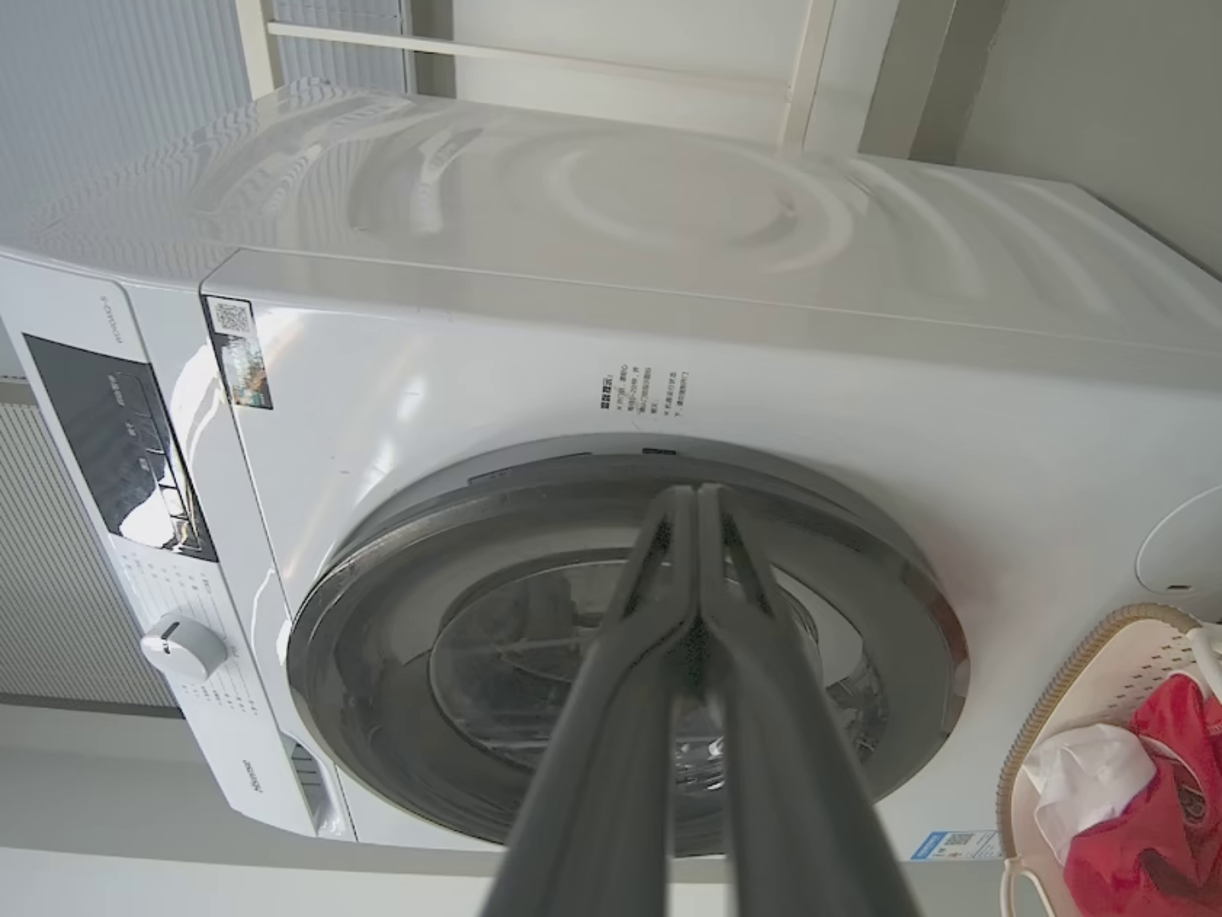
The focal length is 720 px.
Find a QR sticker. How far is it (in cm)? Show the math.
Pixel: (237, 350)
Opposite edges: (226, 296), (250, 407)
Apparent size = sqrt((250 - 226)^2 + (407 - 296)^2) = 114 px
Physical size: about 6.2 cm
Depth = focal length * physical size / apparent size = 720 * 6.2 / 114 = 39.2 cm
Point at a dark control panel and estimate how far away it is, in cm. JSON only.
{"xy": [116, 445], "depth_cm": 41.5}
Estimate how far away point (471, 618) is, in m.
0.492
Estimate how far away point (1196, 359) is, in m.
0.451
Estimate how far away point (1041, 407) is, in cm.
41.2
